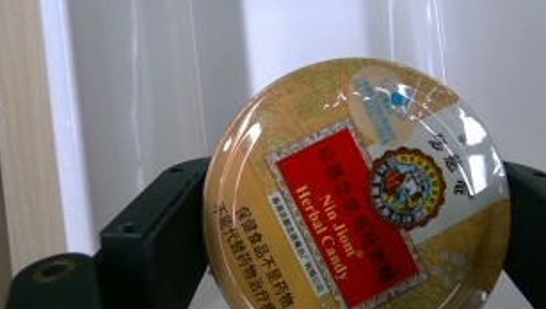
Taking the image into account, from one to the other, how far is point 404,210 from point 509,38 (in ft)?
0.727

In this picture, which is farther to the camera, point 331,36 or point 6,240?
point 6,240

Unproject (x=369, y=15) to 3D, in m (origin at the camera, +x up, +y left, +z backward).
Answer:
(0.088, -0.061, -0.238)

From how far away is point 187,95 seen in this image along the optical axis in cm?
23.9

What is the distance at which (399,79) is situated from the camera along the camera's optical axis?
0.080 metres

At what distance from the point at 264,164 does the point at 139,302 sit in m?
0.034

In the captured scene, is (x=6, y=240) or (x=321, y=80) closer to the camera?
(x=321, y=80)

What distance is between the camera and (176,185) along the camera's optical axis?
0.085 meters

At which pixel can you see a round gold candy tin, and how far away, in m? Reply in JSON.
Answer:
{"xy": [358, 206], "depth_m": 0.079}

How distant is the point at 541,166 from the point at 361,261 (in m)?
0.224

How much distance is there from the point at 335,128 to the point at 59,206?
0.698ft

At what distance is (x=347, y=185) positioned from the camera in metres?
0.080

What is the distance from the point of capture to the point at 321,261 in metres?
0.080

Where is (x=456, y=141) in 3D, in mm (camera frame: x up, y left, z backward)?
(3, -39, -78)

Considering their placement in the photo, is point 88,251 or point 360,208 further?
point 88,251

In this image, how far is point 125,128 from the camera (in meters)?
0.239

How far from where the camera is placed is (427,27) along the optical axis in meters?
0.238

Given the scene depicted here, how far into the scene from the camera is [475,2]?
23.7cm
